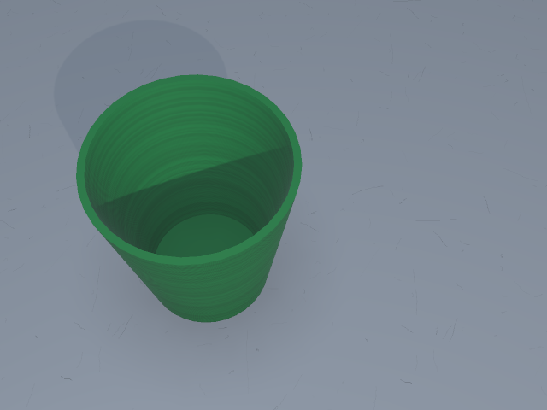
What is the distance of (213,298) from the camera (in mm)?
288

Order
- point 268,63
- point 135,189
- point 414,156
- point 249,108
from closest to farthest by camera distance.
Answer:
1. point 249,108
2. point 135,189
3. point 414,156
4. point 268,63

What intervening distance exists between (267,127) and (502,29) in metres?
0.211

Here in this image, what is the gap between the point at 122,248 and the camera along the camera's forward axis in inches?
9.59

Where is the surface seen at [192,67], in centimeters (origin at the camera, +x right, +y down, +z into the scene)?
(-4.7, -8.0, 40.5)

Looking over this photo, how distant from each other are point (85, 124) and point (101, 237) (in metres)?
0.072

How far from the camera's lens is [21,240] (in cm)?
35.0

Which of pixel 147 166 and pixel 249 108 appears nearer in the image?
pixel 249 108

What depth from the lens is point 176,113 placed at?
293 millimetres

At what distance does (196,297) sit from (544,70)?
0.254 metres

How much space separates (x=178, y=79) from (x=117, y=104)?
26 mm

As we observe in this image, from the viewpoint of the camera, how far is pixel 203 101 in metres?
0.289

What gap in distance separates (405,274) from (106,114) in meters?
0.164

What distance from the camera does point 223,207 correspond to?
13.66 inches

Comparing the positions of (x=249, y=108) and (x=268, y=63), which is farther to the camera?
(x=268, y=63)

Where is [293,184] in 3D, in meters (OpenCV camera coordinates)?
(0.007, -0.007, 0.256)

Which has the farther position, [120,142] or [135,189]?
[135,189]

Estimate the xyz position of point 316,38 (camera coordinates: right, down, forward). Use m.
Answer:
(0.026, -0.100, 0.417)

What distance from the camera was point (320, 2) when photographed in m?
0.431

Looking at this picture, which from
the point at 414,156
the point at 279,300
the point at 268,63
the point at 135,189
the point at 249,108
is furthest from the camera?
the point at 268,63

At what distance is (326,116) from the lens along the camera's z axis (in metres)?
0.388

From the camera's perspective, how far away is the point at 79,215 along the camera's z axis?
1.171ft

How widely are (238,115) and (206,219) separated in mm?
78
